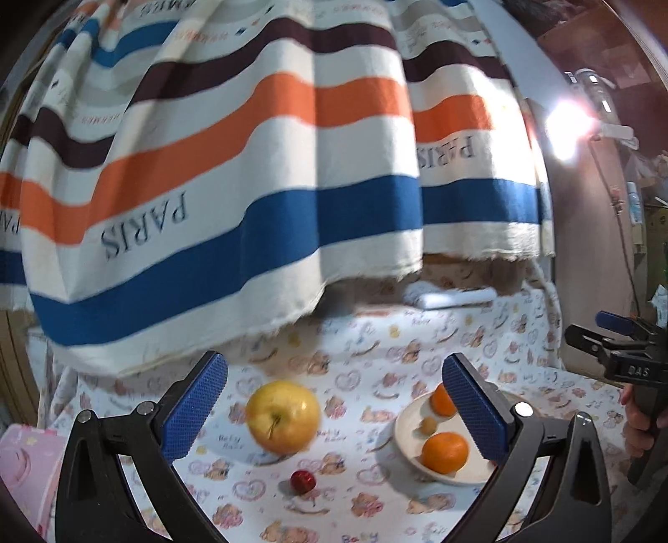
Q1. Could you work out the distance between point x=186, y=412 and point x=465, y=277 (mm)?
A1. Approximately 537 mm.

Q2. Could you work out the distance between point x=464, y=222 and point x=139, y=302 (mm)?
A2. Approximately 438 mm.

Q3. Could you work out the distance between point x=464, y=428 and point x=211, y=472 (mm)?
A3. Approximately 313 mm.

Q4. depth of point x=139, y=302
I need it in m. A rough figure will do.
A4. It's 0.23 m away.

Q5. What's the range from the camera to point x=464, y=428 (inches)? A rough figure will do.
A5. 10 in or so.

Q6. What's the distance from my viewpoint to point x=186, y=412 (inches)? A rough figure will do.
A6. Approximately 3 in.

